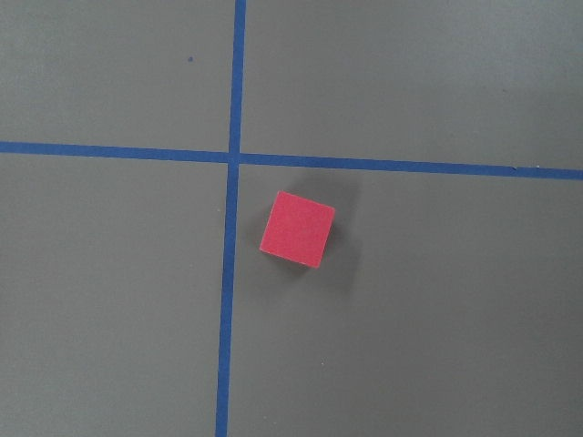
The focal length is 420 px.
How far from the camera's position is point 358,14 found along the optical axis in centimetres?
40.9

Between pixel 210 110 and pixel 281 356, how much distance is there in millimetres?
234

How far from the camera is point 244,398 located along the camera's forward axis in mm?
376

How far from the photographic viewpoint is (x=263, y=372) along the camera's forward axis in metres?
0.378

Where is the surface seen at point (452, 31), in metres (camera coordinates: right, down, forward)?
(0.158, -0.186, 0.415)

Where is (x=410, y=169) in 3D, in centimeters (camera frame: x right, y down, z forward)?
(11.3, -4.8, 40.2)

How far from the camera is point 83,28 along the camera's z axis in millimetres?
390

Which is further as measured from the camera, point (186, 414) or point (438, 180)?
point (438, 180)

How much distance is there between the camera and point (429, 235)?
1.306ft

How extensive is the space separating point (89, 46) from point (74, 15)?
0.034m

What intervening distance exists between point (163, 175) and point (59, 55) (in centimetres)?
14.6

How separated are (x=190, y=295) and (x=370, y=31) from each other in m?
0.302

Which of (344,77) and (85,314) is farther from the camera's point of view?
(344,77)

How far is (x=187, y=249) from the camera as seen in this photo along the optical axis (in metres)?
0.382

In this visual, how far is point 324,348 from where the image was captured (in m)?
0.384

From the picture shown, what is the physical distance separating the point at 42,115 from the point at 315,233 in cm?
27.0

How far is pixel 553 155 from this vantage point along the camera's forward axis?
412mm

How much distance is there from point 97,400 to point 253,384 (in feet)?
0.447

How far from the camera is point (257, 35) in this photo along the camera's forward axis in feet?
1.316

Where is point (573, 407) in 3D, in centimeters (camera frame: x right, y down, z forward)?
(26.5, 17.6, 39.5)

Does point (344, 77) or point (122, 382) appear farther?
point (344, 77)
